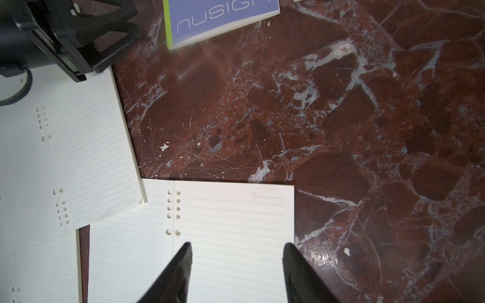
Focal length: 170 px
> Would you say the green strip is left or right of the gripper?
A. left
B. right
A
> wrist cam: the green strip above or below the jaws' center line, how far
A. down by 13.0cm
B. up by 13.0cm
B
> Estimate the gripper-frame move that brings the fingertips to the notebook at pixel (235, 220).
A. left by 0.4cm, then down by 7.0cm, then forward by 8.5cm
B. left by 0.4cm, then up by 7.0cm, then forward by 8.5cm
A
